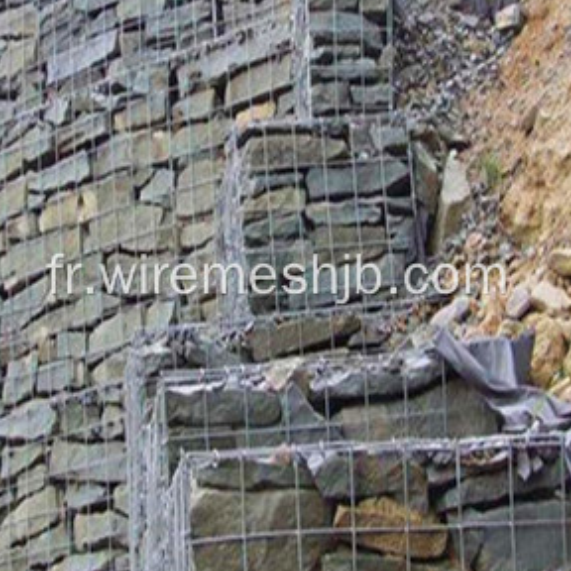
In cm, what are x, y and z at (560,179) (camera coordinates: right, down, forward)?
(121, -47, 712)

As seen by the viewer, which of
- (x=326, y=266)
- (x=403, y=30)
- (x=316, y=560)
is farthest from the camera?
(x=403, y=30)

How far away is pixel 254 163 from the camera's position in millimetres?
7072

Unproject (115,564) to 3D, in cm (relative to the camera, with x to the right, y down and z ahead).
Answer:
(-81, 134, 773)

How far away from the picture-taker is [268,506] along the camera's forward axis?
4569 millimetres

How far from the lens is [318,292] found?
23.0 ft

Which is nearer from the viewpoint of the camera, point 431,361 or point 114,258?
point 431,361

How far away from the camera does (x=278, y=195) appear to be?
7.07 metres

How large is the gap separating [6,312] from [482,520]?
4.83 m

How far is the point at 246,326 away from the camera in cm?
654

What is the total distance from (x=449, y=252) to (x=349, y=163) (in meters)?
0.60

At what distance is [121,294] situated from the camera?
27.1 feet

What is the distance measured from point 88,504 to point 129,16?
11.0 feet

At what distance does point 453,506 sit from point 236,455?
0.64m

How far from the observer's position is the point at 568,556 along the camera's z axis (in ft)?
14.9

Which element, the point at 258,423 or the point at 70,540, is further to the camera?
the point at 70,540

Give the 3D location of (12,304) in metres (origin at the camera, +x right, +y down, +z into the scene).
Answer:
(-1.50, 0.10, 8.88)

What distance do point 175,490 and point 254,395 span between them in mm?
656

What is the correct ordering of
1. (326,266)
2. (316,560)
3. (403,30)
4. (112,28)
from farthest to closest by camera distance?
(112,28) → (403,30) → (326,266) → (316,560)

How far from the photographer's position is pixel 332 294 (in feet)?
23.0

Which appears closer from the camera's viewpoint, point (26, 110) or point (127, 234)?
point (127, 234)

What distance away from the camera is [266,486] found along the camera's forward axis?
458cm

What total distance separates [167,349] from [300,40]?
234 centimetres
